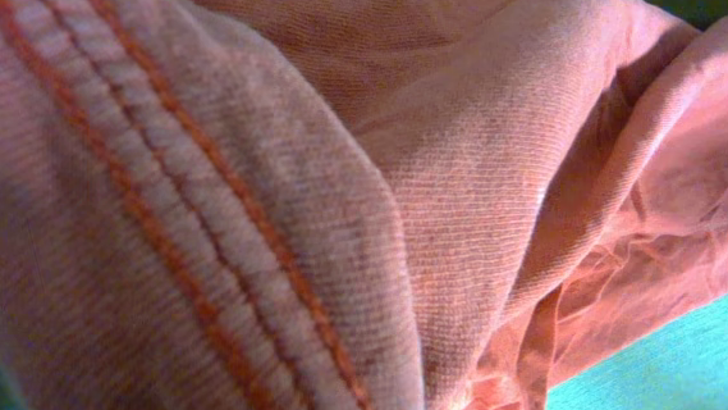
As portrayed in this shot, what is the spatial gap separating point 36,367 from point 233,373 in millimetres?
37

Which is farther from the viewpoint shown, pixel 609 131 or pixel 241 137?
pixel 609 131

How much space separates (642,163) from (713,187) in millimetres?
96

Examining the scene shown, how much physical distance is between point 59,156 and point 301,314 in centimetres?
5.0

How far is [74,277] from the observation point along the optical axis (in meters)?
0.07

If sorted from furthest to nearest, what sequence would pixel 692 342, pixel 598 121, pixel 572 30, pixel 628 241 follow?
pixel 692 342 > pixel 628 241 > pixel 598 121 > pixel 572 30

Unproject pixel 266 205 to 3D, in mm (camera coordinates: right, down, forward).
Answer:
(-18, 0, 75)

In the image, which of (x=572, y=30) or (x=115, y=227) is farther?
(x=572, y=30)

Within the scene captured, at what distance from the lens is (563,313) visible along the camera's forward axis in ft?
0.74

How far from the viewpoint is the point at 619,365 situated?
0.27 m

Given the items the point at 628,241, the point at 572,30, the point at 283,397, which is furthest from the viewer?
the point at 628,241

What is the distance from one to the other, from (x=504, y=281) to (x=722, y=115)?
209mm

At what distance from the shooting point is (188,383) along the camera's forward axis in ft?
0.22

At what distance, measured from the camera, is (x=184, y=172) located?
7.2 centimetres

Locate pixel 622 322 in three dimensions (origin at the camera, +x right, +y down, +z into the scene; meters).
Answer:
(0.152, 0.069, 0.246)

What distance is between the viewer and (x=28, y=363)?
0.07 meters

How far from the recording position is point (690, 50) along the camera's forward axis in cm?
20.7

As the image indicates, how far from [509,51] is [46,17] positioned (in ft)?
0.41

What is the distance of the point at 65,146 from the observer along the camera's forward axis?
0.07m

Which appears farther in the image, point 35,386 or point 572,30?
point 572,30

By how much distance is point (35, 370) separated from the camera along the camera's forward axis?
0.07m

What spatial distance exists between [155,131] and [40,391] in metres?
0.05

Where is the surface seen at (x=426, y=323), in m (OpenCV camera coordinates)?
(0.015, 0.028, 0.099)
